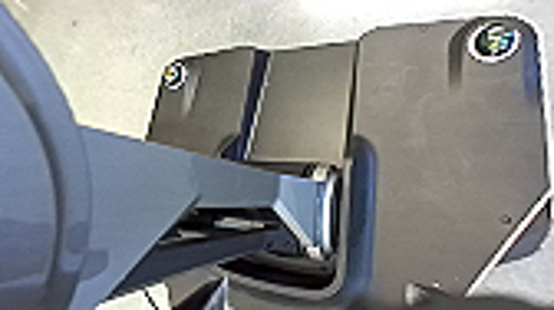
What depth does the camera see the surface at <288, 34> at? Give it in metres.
0.830
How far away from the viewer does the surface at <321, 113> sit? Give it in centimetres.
49.8
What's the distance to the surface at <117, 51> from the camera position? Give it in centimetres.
111.6
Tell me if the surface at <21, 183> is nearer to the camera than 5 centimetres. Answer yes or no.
No.
